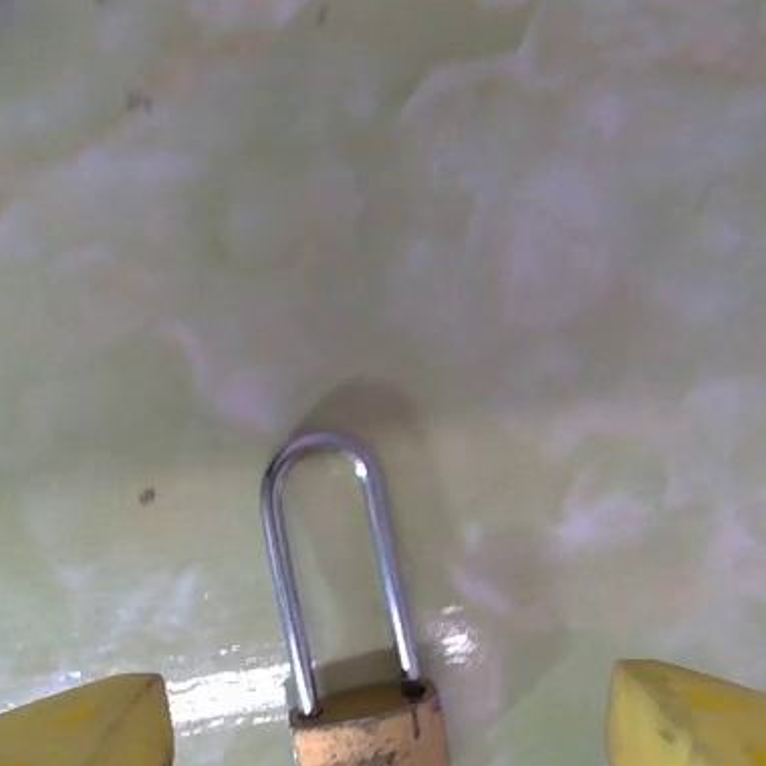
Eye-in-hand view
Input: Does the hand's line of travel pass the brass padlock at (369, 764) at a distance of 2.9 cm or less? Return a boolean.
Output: false
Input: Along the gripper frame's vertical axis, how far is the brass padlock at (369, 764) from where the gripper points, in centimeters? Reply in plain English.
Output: The up/down move of the end effector in its own frame that lines it up with the brass padlock at (369, 764) is 5.5 cm down.
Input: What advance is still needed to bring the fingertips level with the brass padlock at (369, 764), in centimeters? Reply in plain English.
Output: Along the gripper's pointing direction, the brass padlock at (369, 764) lies ahead of the fingertips by 3.8 cm.
